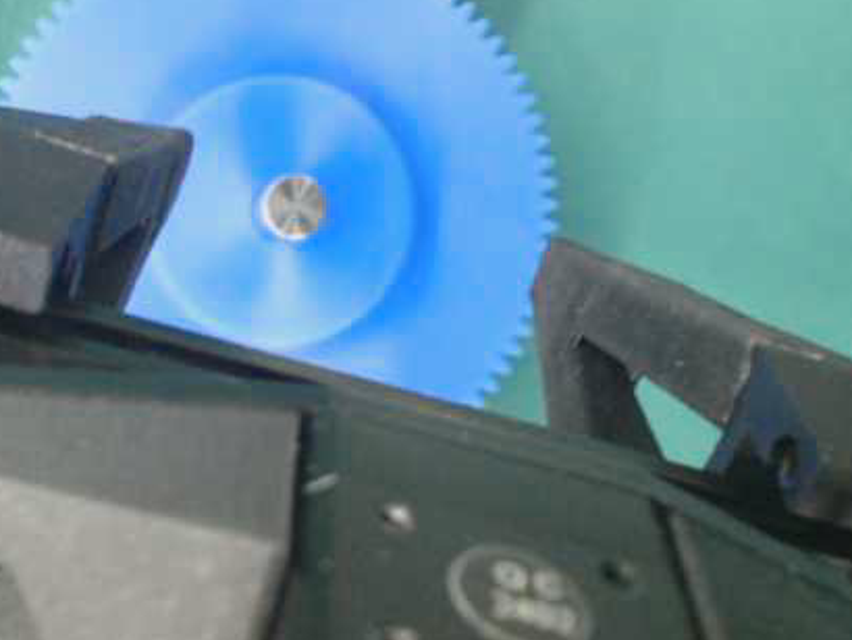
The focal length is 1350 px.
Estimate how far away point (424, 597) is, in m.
0.08
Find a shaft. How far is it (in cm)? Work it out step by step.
Pixel: (291, 206)
Edges: (270, 182), (317, 229)
Size in the image = sqrt((317 - 270)**2 + (229 - 182)**2) = 66 px
Actual size ~ 1.3 cm
Depth = focal length * actual size / size in the image = 1350 * 1.3 / 66 = 26.6 cm
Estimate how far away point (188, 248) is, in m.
0.27
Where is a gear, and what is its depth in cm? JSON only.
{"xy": [406, 80], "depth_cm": 26.5}
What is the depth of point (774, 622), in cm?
9.4
